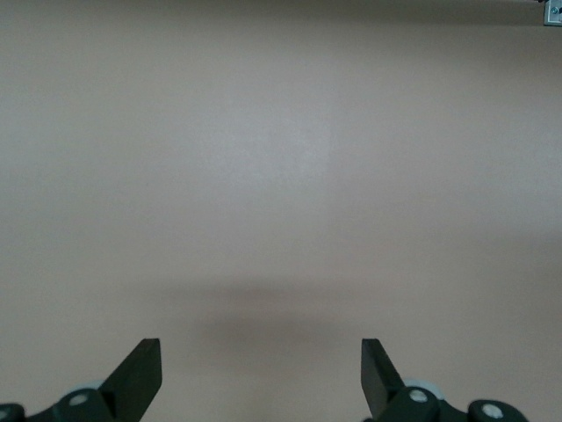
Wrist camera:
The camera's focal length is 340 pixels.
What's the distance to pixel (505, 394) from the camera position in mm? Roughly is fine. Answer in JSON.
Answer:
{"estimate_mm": 637}
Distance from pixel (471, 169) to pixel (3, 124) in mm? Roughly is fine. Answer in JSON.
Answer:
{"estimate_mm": 825}
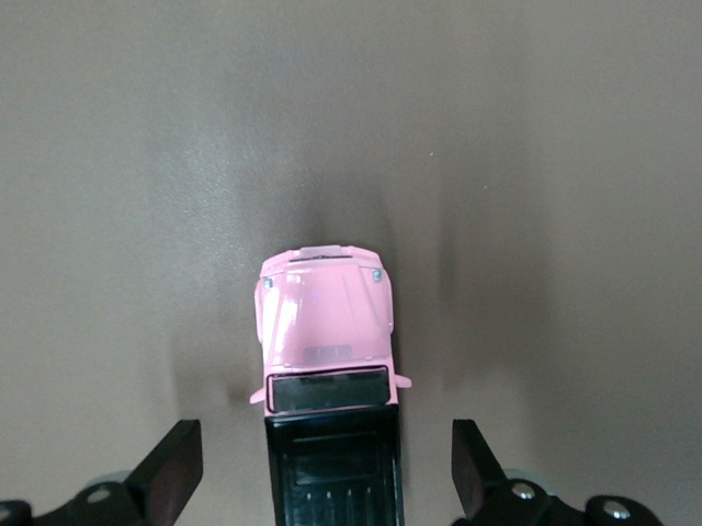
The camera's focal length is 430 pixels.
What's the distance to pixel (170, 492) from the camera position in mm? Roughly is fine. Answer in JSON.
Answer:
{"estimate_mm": 127}
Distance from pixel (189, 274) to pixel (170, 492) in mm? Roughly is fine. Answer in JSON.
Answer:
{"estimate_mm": 78}
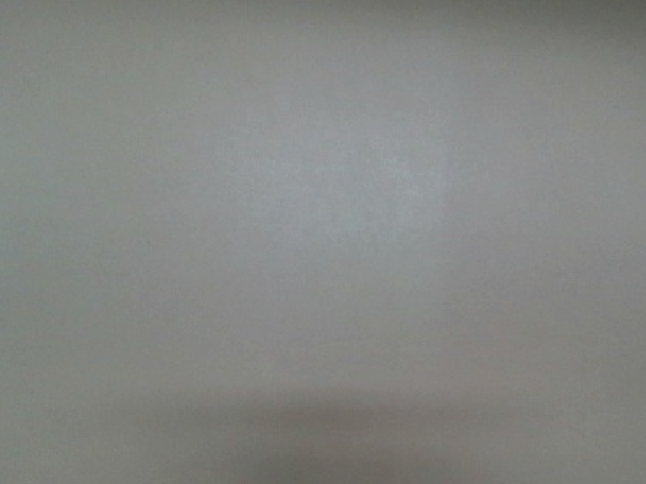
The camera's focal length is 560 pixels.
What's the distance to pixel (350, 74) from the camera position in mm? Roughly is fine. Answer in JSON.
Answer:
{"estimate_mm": 615}
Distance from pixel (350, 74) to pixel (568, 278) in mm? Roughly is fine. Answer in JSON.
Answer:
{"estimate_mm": 326}
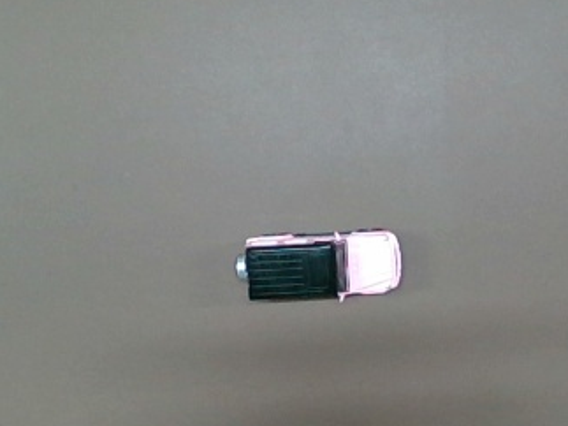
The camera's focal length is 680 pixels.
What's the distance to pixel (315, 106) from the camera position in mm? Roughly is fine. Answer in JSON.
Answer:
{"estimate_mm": 570}
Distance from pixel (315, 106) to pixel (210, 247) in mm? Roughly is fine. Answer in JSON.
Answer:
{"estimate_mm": 148}
